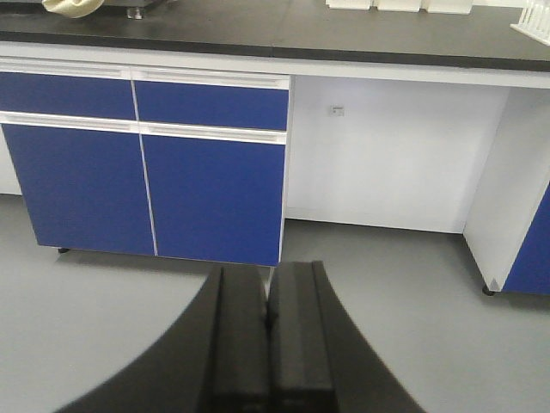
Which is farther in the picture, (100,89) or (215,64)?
(100,89)

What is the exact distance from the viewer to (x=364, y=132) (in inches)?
55.16

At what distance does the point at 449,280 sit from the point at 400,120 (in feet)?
1.753

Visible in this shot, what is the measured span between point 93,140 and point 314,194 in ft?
2.552

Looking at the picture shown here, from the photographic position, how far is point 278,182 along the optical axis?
3.741 feet

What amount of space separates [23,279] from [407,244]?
1269mm

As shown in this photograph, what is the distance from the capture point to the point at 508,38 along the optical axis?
1091mm

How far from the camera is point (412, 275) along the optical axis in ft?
4.455

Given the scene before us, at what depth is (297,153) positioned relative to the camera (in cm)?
147.3

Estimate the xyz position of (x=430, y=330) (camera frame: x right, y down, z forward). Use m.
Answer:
(0.462, 0.397, 1.175)

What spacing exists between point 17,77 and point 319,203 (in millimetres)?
1023

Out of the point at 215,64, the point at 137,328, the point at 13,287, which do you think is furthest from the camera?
the point at 13,287

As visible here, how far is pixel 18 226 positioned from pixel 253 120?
1031mm

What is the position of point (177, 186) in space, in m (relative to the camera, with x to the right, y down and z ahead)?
(-0.246, -0.005, 1.185)

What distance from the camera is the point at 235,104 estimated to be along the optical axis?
3.426 ft

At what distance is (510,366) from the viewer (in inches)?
42.69

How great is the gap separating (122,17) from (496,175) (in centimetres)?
118.9

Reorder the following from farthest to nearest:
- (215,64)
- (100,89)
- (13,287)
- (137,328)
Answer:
(13,287)
(137,328)
(100,89)
(215,64)

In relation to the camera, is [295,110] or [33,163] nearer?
[33,163]

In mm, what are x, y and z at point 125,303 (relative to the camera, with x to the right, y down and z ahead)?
(-413, 342, 1252)

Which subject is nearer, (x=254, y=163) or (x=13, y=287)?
(x=254, y=163)

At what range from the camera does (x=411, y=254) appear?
1.444 metres

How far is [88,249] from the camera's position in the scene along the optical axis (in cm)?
134.2
